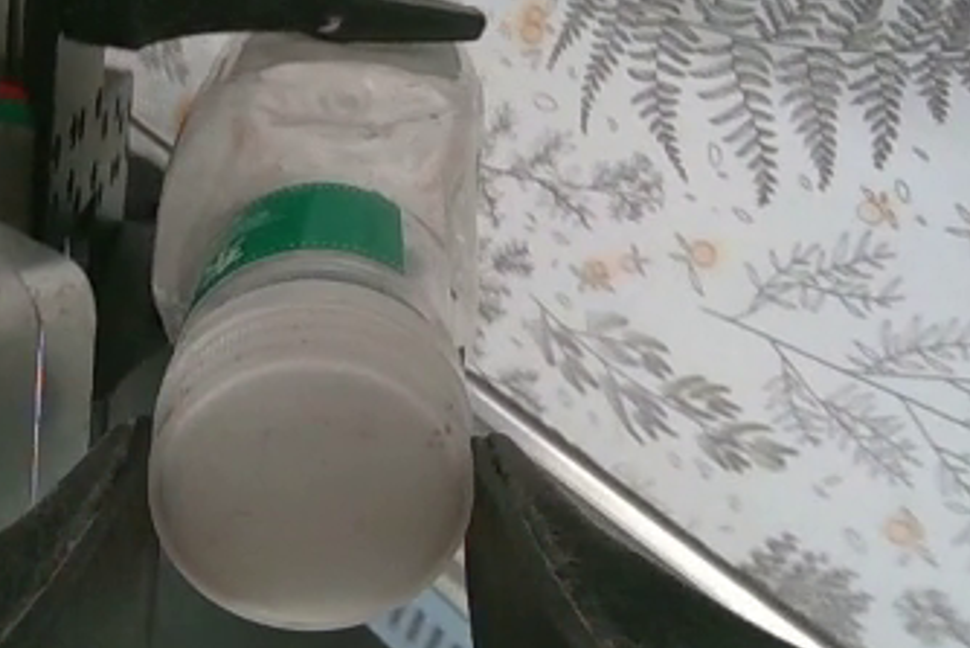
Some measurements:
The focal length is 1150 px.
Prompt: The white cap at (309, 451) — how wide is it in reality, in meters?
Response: about 0.037 meters

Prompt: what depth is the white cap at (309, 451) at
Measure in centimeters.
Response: about 13.2 centimeters

